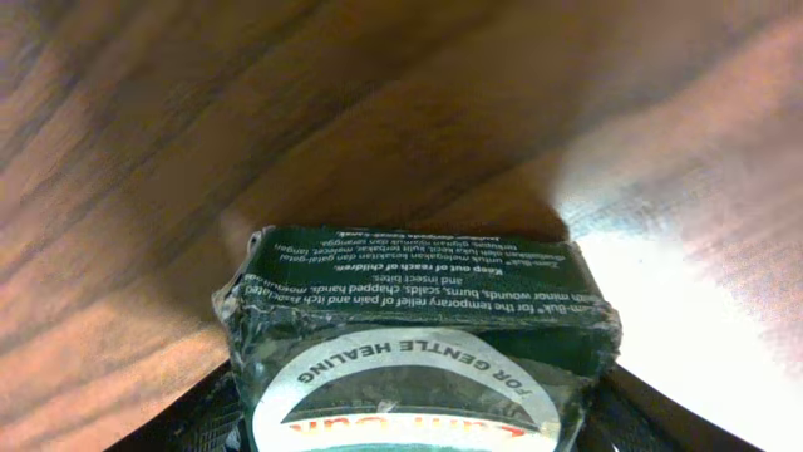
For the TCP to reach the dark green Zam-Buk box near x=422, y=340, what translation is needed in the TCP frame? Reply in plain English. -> The move is 0.4 centimetres to the right, 2.8 centimetres up and 2.2 centimetres back.
